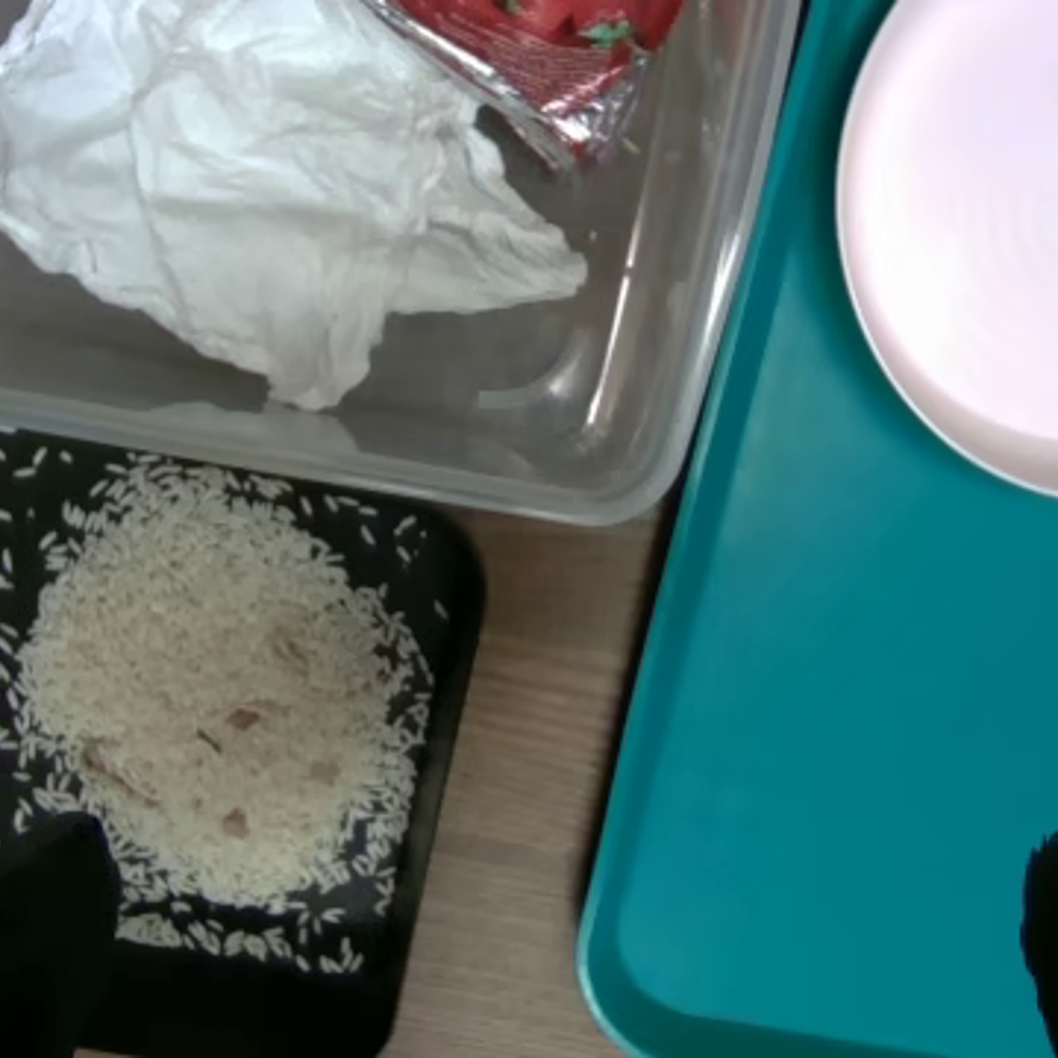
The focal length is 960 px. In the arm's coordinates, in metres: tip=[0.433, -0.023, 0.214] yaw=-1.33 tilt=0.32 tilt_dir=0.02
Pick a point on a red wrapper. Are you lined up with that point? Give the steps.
Red wrapper: at (551, 57)
Going straight down, the gripper lands at: (524, 541)
Gap right in the picture ≈ 0.006 m
Gap up in the picture ≈ 0.138 m
Picture right, in the arm's axes = (cos(yaw), sin(yaw)) = (cos(-1.33), sin(-1.33)) = (0.238, -0.971)
Picture up, in the arm's axes = (-sin(yaw), cos(yaw)) = (0.971, 0.238)
Move = gap right × picture right + gap up × picture up = 0.006 × (0.238, -0.971) + 0.138 × (0.971, 0.238) = (0.135, 0.027) m
Target = tip + move = (0.433, -0.023) + (0.135, 0.027) = (0.568, 0.004) m
Length of the move = √(0.135² + 0.027²) = 0.138 m
Lined up (within 0.02 m)? 0.138 ≥ 0.02, so no
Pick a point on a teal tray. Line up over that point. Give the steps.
Teal tray: at (941, 642)
Going straight down, the gripper lands at: (524, 541)
Gap right in the picture ≈ 0.142 m
Gap up in the picture ≈ -0.034 m
Picture right, in the arm's axes = (cos(yaw), sin(yaw)) = (cos(-1.33), sin(-1.33)) = (0.238, -0.971)
Picture up, in the arm's axes = (-sin(yaw), cos(yaw)) = (0.971, 0.238)
Move = gap right × picture right + gap up × picture up = 0.142 × (0.238, -0.971) + (-0.034) × (0.971, 0.238) = (0.001, -0.146) m
Target = tip + move = (0.433, -0.023) + (0.001, -0.146) = (0.434, -0.169) m
Length of the move = √(0.001² + (-0.146)²) = 0.146 m
Lined up to begin with (within 0.02 m)? 0.146 ≥ 0.02, so no
